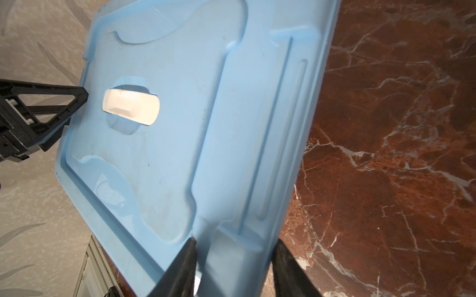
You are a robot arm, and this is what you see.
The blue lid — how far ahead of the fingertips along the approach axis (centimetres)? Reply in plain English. About 2.8cm, forward only.
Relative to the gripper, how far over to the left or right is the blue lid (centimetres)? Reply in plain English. It's 2.1cm to the left.
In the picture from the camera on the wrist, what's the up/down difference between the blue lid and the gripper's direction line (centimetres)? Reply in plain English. Move 2.6cm up.
